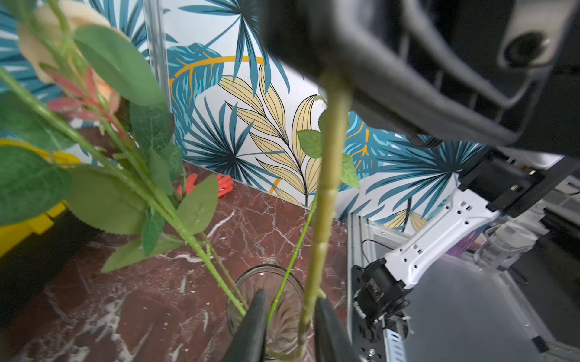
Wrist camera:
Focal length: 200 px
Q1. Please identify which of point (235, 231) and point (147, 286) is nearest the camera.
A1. I'd say point (147, 286).

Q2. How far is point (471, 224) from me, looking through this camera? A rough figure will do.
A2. I'd estimate 337 mm.

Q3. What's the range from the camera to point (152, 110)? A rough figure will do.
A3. It's about 139 mm away.

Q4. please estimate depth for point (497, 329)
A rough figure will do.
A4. Estimated at 540 mm.

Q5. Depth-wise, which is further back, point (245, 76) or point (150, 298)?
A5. The farther one is point (245, 76).

